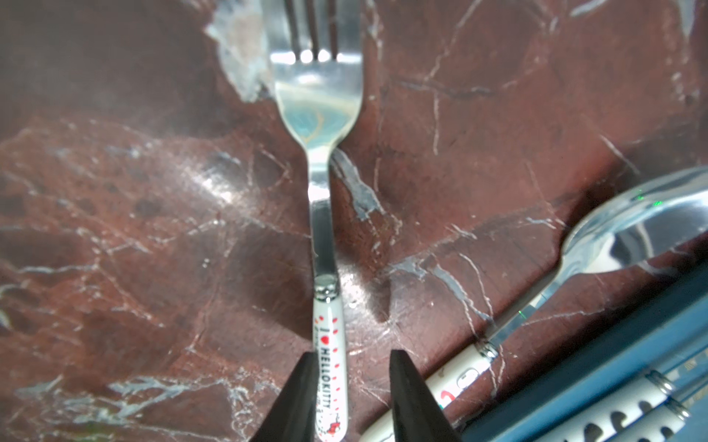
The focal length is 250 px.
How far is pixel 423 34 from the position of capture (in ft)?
0.215

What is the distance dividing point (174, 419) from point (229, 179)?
11.5 cm

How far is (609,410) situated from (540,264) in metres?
0.092

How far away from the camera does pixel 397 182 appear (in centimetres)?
8.1

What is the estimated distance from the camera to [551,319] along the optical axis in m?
0.113

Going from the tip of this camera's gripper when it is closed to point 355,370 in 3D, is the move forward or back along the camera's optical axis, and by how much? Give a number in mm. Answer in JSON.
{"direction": "forward", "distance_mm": 18}

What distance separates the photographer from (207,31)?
0.061 meters

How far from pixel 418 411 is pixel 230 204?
77mm

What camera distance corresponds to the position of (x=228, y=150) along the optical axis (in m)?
0.072

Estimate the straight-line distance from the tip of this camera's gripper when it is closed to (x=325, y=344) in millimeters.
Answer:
14

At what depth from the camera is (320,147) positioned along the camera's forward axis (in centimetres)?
7.1

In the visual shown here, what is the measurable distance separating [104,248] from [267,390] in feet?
0.272

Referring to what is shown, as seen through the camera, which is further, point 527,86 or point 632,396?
point 632,396

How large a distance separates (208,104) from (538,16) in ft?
0.301

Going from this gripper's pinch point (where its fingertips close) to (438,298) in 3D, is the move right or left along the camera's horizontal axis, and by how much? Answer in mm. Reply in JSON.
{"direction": "right", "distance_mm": 35}

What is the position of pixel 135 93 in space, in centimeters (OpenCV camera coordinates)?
(-5.7, -3.1, 6.4)

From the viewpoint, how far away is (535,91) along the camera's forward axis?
0.242 feet

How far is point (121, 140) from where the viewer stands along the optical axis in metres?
0.068

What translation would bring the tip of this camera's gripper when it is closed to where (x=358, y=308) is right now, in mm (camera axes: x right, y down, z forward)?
(2, -17, 4)

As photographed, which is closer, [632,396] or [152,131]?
[152,131]

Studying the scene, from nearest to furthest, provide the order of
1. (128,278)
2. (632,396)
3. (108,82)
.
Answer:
(108,82) → (128,278) → (632,396)

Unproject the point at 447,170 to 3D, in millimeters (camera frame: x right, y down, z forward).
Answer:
(31, -15, 81)

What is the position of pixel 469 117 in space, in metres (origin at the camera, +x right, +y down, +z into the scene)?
(0.035, -0.029, 0.075)

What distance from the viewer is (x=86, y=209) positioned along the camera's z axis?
7.4cm

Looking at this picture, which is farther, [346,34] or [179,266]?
[179,266]

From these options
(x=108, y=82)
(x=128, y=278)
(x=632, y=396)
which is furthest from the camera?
(x=632, y=396)
